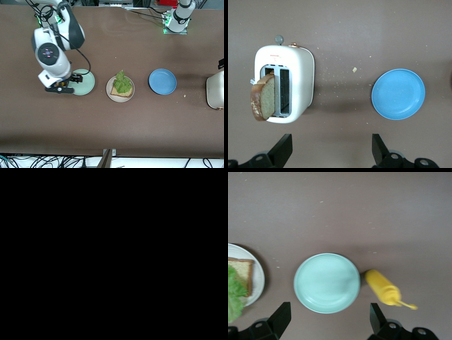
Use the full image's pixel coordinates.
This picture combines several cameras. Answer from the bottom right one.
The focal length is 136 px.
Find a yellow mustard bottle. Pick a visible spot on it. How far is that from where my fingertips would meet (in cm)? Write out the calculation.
Where the fingertips would meet: pixel (331, 305), depth: about 16.4 cm
Yellow mustard bottle: pixel (384, 291), depth: about 31.4 cm
Ahead = object depth - fingertip depth = 31.4 - 16.4 = 15.0 cm
Right of the fingertips: about 11.1 cm
Down from the fingertips: about 2.1 cm
Total distance = sqrt(ahead^2 + right^2 + down^2) = sqrt(15.0^2 + 11.1^2 + 2.1^2) = 18.8 cm
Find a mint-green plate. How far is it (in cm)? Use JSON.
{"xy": [326, 282], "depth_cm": 43.9}
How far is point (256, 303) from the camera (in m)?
0.435
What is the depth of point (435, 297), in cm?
49.7
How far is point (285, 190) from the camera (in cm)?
37.5
